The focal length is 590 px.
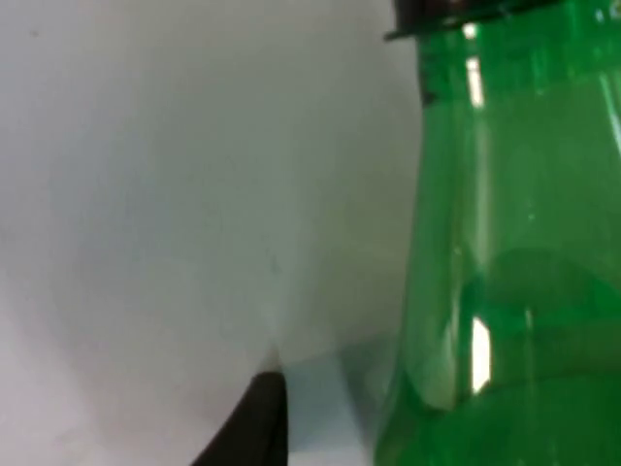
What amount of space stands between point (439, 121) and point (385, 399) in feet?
0.17

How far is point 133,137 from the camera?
0.323ft

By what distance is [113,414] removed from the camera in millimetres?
115

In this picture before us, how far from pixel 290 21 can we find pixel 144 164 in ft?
0.11

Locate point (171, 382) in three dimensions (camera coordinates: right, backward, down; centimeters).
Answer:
(-2.6, -11.3, 2.5)

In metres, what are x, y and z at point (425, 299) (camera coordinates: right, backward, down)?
(0.021, -0.107, 0.009)

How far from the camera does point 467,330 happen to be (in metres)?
0.11

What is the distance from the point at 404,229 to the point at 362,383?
3.1 centimetres

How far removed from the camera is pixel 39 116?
0.10 metres

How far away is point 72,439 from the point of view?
116 millimetres

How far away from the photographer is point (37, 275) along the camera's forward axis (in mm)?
106

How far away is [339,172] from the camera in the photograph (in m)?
0.10

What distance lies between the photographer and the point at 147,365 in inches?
4.39

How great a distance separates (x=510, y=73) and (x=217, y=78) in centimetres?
4.7

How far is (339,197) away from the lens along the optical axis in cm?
10.2

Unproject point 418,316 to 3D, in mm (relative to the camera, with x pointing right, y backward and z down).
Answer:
(20, -108, 12)

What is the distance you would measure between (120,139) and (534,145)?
68 millimetres

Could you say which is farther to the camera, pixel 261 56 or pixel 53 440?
pixel 53 440

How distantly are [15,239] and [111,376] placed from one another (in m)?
0.03
